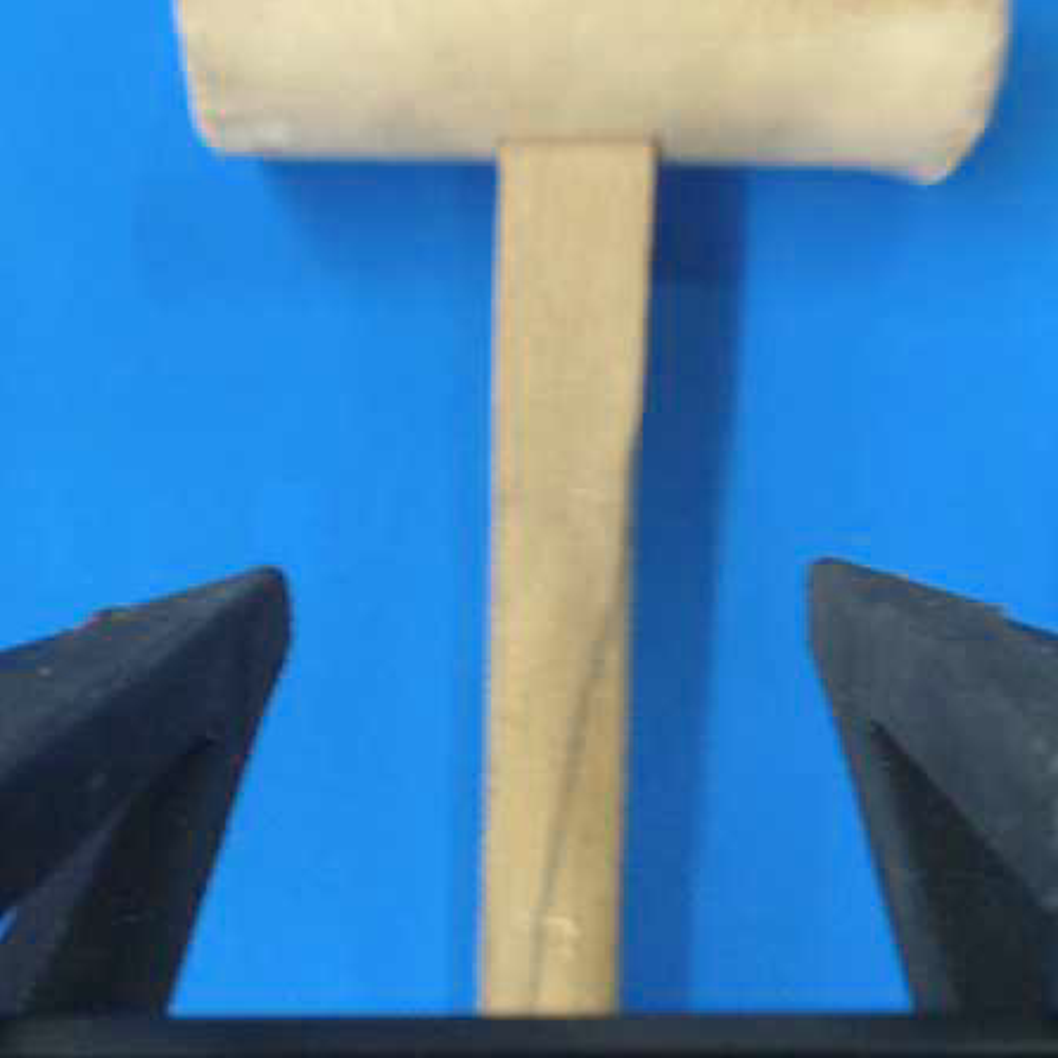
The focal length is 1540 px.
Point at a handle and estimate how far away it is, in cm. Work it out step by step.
Pixel: (575, 202)
Edges: (493, 575), (630, 581)
Span in pixels = √((630 − 493)² + (581 − 575)²) = 137 px
Actual span ≈ 1.8 cm
Distance = focal length × actual span / span in pixels = 1540 × 1.8 / 137 = 20.2 cm
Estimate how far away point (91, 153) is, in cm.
23.8
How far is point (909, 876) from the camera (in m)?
0.126
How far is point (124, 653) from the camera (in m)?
0.109
